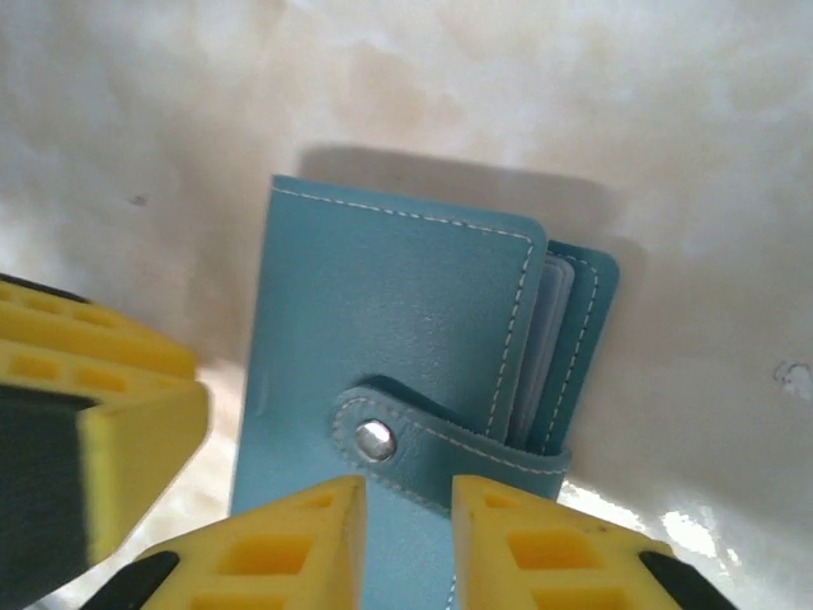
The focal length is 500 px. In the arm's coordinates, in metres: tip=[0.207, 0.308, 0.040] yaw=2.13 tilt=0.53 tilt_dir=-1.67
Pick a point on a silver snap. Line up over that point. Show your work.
Silver snap: pixel (374, 437)
Going straight down, the gripper lands at: (434, 472)
Offset right in the picture ≈ -0.014 m
Offset up in the picture ≈ 0.005 m
Picture right, in the arm's axes = (cos(yaw), sin(yaw)) = (cos(2.13), sin(2.13)) = (-0.531, 0.848)
Picture up, in the arm's axes = (-sin(yaw), cos(yaw)) = (-0.848, -0.531)
Move = offset right · picture right + offset up · picture up = -0.014 · (-0.531, 0.848) + 0.005 · (-0.848, -0.531) = (0.003, -0.015) m
Target = tip + move = (0.207, 0.308) + (0.003, -0.015) = (0.210, 0.293) m
Distance to move = √(0.003² + (-0.015)²) = 0.015 m
Lined up before the move (within 0.02 m)? 0.015 < 0.02, so yes
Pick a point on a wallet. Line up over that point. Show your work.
Wallet: pixel (427, 331)
Going straight down, the gripper lands at: (434, 472)
Offset right in the picture ≈ -0.003 m
Offset up in the picture ≈ 0.030 m
Picture right, in the arm's axes = (cos(yaw), sin(yaw)) = (cos(2.13), sin(2.13)) = (-0.531, 0.848)
Picture up, in the arm's axes = (-sin(yaw), cos(yaw)) = (-0.848, -0.531)
Move = offset right · picture right + offset up · picture up = -0.003 · (-0.531, 0.848) + 0.030 · (-0.848, -0.531) = (-0.024, -0.018) m
Target = tip + move = (0.207, 0.308) + (-0.024, -0.018) = (0.183, 0.290) m
Distance to move = √((-0.024)² + (-0.018)²) = 0.030 m
Lined up before the move (within 0.02 m)? 0.030 ≥ 0.02, so no
